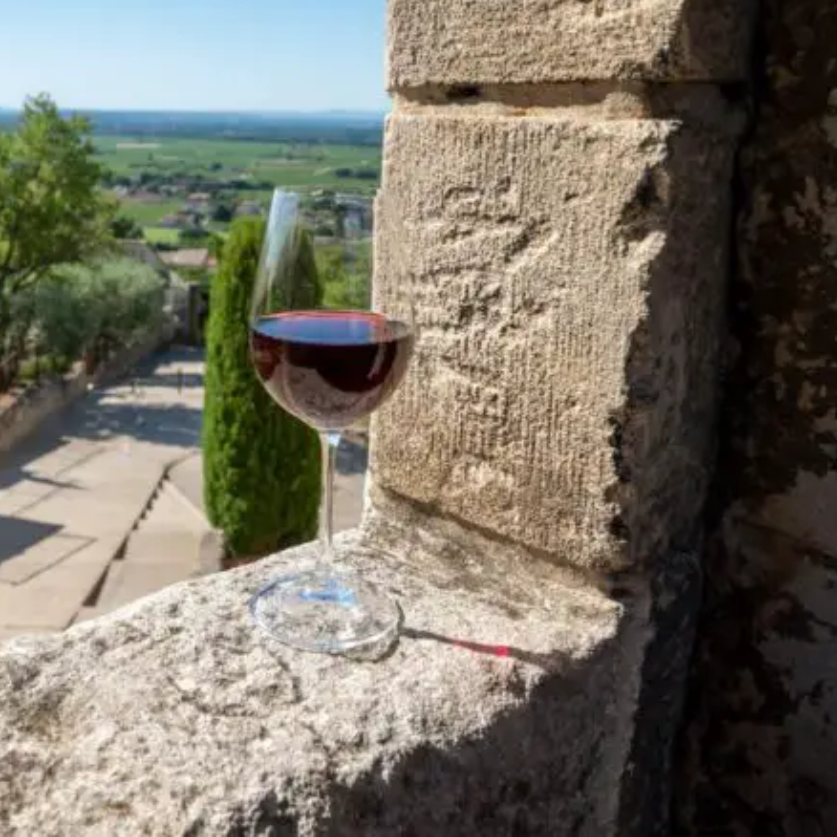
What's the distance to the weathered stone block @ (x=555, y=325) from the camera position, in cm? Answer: Looks like 69.4 cm.
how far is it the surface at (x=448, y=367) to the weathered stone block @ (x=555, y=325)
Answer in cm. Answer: Around 5.6 cm, point to point.
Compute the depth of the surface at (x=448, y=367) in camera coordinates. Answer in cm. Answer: Estimated at 71.1 cm.
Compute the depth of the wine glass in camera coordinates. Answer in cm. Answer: 68.0 cm, roughly.
